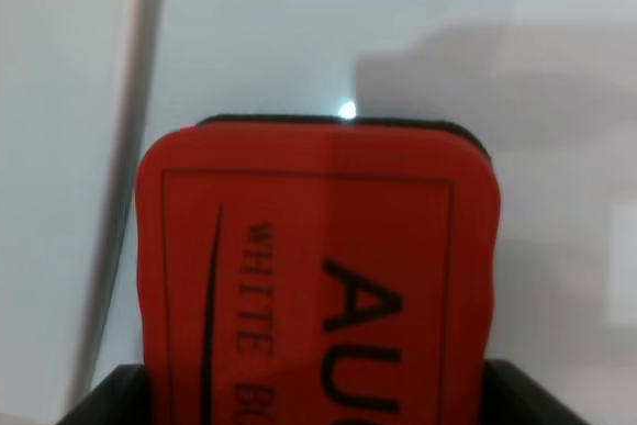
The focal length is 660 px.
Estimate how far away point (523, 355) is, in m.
0.116
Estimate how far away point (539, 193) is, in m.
0.111
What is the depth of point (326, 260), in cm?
9.1
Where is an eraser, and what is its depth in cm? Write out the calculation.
Position in the image: (319, 308)
Edge pixels: (140, 299), (492, 299)
Span in pixels = 492 − 140 = 352 px
Actual span ≈ 4.9 cm
Depth = focal length × actual span / span in pixels = 660 × 4.9 / 352 = 9.2 cm
